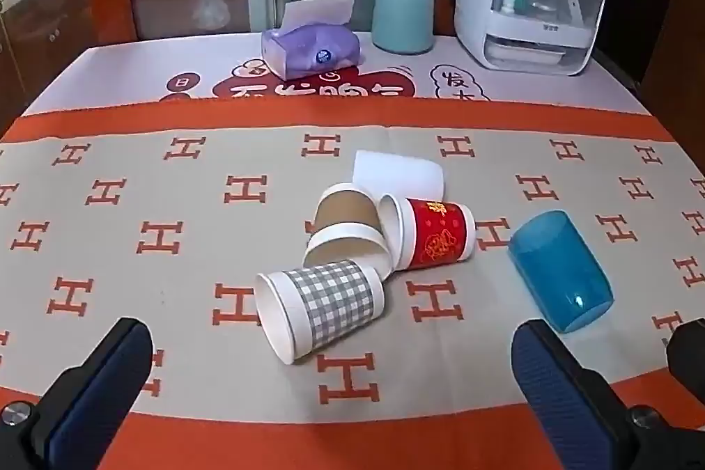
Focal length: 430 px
[request] Would you mind estimating how wide the red paper cup seen at column 427, row 234 is?
a. 2.7 centimeters
b. 5.6 centimeters
[reply] b
[request] What distance is the blue plastic cup seen at column 563, row 275 from the camera at?
a. 32.7 centimeters
b. 17.5 centimeters
c. 60.9 centimeters
[reply] a
[request] Tell me how far it is between the blue plastic cup seen at column 563, row 275 and the red paper cup seen at column 427, row 234.
a. 18.4 centimeters
b. 26.6 centimeters
c. 38.3 centimeters
d. 12.8 centimeters
[reply] d
